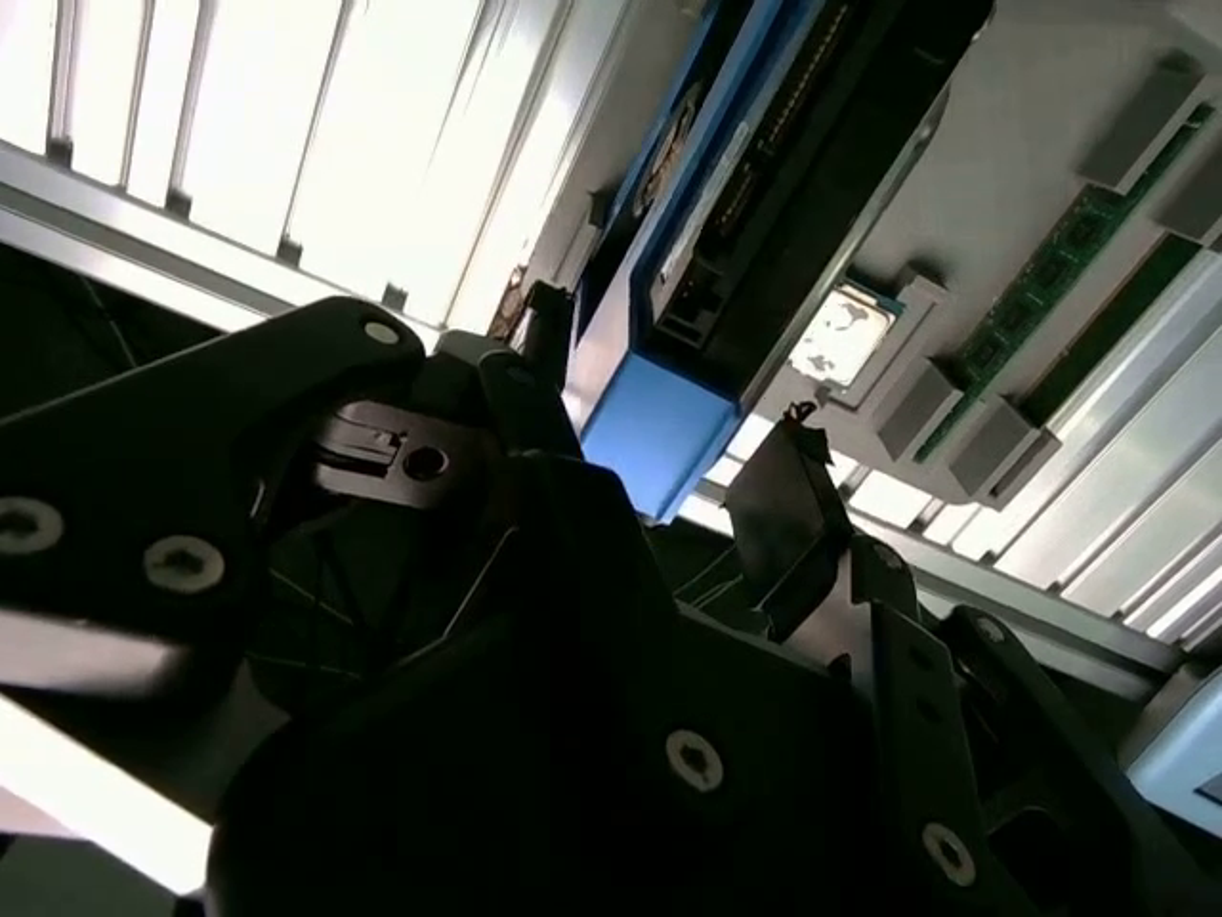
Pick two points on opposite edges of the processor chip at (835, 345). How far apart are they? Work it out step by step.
Actual size ≈ 3.4 cm
Edges: (814, 379), (869, 296)
Size in pixels = √((869 − 814)² + (379 − 296)²) = 100 px
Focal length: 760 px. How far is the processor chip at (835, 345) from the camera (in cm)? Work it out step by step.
Distance from the camera = focal length × actual size ÷ size in pixels = 760 × 3.4 ÷ 100 = 25.8 cm
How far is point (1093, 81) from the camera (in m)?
0.233
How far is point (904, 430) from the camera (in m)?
0.279
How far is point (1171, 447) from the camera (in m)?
0.308
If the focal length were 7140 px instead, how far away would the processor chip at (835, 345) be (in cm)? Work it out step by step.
Distance from the camera = focal length × actual size ÷ size in pixels = 7140 × 3.4 ÷ 100 = 242.8 cm
